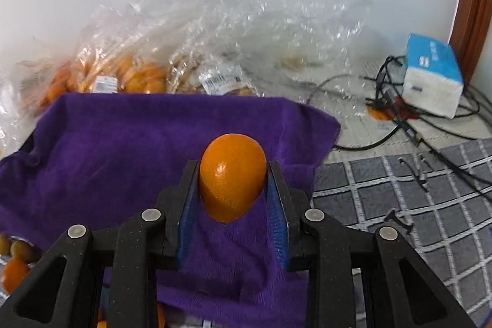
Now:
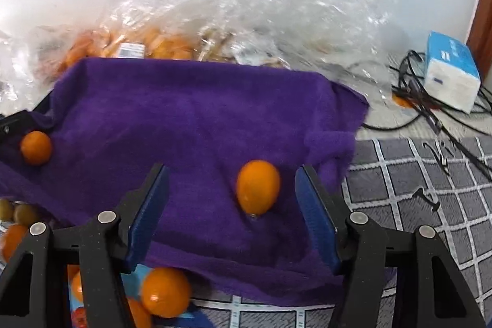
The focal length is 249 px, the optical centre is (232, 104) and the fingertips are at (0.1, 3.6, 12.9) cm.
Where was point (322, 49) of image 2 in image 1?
[294, 67]
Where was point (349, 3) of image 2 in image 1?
[316, 20]
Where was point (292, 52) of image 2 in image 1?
[260, 76]
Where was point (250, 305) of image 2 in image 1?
out of view
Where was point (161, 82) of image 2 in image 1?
[135, 116]
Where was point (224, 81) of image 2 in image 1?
[193, 112]
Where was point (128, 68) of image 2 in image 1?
[103, 103]
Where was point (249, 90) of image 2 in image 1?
[217, 119]
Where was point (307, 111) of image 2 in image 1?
[275, 138]
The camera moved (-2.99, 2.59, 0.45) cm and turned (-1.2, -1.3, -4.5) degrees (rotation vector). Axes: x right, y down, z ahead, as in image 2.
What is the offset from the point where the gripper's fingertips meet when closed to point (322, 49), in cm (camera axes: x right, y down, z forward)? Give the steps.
Match in image 1: (294, 67)
Lens distortion: too large to triangulate
Depth by eye ≈ 32.7 cm
Right of the camera ≈ 12.6 cm
Down from the camera ≈ -7.7 cm
From the fingertips = (right, down, depth) - fingertips = (12.6, -7.7, 32.7) - (0.1, 3.6, 12.9) = (12.5, -11.3, 19.8) cm
Between the fingers? no
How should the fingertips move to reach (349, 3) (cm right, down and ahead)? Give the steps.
Match in image 1: (316, 20)
Lens distortion: too large to triangulate
Depth by eye ≈ 27.4 cm
Right of the camera ≈ 14.9 cm
Down from the camera ≈ -12.9 cm
From the fingertips = (right, down, depth) - fingertips = (14.9, -12.9, 27.4) - (0.1, 3.6, 12.9) = (14.8, -16.5, 14.5) cm
Between the fingers? no
